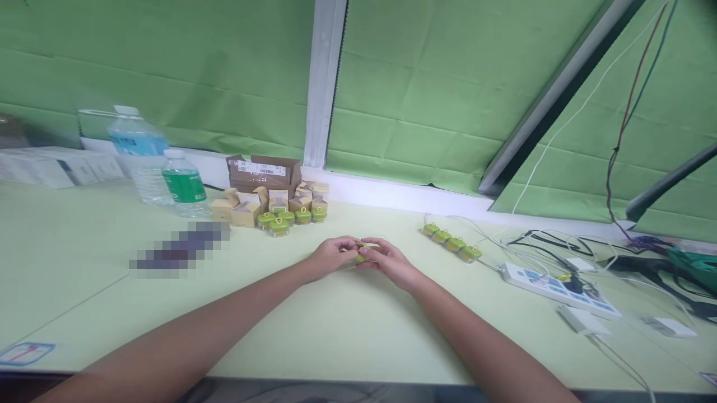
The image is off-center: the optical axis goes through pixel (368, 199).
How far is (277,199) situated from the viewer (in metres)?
0.539

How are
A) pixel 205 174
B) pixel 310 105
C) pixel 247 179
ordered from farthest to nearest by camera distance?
pixel 205 174 → pixel 310 105 → pixel 247 179

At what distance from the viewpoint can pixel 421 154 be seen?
74.6 cm

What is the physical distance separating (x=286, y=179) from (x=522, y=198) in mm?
947

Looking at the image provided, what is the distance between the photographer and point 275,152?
757 millimetres

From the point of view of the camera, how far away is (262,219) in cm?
50.2

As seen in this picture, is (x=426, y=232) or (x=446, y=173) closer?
(x=426, y=232)

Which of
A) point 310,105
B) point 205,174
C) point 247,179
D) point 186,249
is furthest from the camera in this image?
point 205,174

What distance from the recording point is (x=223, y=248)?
0.465m

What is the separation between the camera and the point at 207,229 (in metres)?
0.437

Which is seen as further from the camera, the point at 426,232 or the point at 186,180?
the point at 426,232

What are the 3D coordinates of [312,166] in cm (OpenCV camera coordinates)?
(-22.6, -17.7, 72.6)

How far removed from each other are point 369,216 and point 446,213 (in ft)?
1.193

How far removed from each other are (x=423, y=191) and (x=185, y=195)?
774mm

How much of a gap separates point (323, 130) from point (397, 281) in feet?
2.169

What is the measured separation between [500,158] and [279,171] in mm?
850

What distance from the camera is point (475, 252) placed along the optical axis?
511 millimetres

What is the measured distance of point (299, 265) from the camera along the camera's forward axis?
320 millimetres

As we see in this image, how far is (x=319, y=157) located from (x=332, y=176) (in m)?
0.107

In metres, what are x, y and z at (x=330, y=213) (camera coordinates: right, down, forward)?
(-0.144, 0.070, 0.678)

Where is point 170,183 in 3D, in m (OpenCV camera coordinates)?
(-0.467, -0.051, 0.423)

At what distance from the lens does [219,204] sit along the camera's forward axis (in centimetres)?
46.5

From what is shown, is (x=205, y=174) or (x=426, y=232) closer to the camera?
(x=426, y=232)
